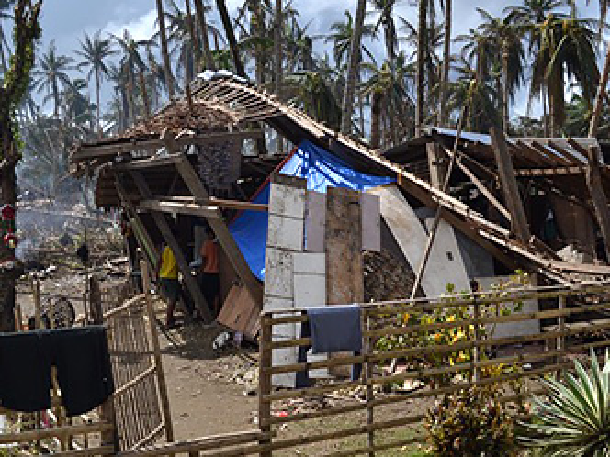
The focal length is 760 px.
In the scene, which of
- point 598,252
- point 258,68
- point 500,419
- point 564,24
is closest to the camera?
point 500,419

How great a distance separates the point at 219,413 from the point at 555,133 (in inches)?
744

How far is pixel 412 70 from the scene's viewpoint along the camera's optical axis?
46761 millimetres

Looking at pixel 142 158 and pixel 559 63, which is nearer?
pixel 142 158

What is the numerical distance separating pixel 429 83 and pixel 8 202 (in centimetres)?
3514

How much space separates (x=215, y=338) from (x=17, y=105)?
4937 mm

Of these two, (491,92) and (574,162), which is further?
(491,92)

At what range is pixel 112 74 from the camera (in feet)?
258

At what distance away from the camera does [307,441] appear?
6.23 m

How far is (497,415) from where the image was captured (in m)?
4.90

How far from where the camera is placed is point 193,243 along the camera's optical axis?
50.0 feet

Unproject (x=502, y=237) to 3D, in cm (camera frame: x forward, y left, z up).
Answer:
(1084, -279, -13)

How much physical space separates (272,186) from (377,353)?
4262 millimetres

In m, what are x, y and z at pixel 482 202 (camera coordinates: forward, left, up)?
(13.58, -3.14, 0.46)

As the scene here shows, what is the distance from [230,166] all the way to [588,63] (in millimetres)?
14772

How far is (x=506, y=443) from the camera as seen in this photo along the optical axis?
4.87 m

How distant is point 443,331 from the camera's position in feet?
23.0

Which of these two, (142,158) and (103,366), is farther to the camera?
(142,158)

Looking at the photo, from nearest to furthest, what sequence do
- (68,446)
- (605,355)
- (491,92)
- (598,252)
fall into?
(68,446) < (605,355) < (598,252) < (491,92)

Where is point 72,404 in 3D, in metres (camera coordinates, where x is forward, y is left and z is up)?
(5.25, 1.59, -1.20)

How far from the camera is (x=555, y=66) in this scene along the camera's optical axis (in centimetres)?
2374

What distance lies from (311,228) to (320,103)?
1925 centimetres

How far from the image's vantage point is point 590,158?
11.0 meters
